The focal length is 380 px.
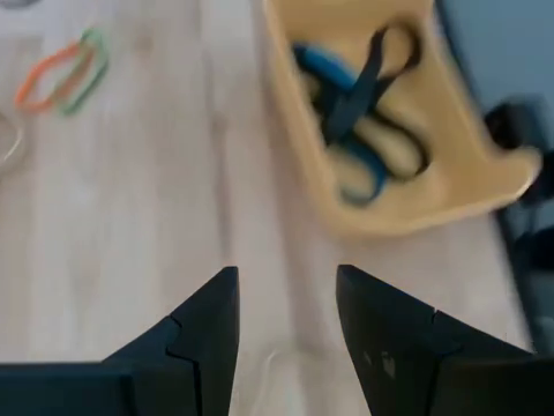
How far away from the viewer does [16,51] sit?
0.304 m

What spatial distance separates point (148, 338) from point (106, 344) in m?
0.226

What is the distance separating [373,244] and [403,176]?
64mm

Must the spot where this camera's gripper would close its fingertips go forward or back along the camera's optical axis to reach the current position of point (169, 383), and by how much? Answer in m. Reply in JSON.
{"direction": "back", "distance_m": 0.066}

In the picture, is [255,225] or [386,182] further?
[386,182]

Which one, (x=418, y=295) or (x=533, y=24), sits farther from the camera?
(x=533, y=24)

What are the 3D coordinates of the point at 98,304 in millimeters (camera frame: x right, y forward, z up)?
(-129, 260, -70)

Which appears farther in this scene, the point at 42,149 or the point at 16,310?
the point at 42,149

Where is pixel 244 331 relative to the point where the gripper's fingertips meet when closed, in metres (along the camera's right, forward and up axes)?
(-0.027, 0.163, -0.070)

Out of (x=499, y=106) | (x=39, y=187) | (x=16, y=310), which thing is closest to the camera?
(x=16, y=310)

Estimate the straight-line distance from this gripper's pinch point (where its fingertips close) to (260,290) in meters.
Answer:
0.179

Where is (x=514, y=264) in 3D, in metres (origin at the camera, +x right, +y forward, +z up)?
(0.199, 0.325, -0.047)

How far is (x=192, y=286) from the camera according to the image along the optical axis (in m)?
0.276

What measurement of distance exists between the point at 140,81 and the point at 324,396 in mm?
292

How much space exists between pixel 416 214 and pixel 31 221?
0.305m

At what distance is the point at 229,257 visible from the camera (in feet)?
0.940

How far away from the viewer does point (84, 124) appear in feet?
0.972

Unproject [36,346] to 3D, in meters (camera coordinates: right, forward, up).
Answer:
(-0.167, 0.245, -0.096)

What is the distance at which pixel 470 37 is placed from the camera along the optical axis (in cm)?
149.9

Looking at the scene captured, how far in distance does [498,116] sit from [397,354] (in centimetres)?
30.7

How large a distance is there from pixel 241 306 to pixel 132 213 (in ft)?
0.364

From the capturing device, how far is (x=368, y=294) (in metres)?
0.085

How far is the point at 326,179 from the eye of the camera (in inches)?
9.24

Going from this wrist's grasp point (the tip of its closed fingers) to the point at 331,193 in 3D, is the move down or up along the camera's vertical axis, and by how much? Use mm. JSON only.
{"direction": "up", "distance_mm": 29}

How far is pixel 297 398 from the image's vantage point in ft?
0.873

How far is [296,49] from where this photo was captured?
1.083 feet

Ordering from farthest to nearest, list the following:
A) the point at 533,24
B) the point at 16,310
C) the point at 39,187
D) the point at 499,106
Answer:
the point at 533,24 > the point at 499,106 > the point at 39,187 > the point at 16,310
